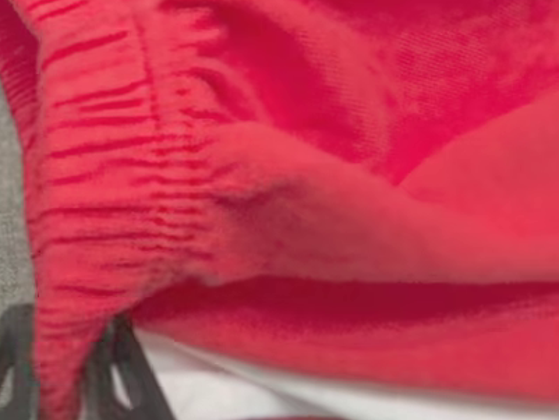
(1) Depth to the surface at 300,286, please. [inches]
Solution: 5.6 inches
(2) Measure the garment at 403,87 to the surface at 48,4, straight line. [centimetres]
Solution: 7.7 centimetres
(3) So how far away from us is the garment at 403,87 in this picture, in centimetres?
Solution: 16.1 centimetres
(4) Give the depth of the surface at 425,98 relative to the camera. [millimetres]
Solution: 162 millimetres
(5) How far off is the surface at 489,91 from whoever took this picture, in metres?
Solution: 0.167 metres
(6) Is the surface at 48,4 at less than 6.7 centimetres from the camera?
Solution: no
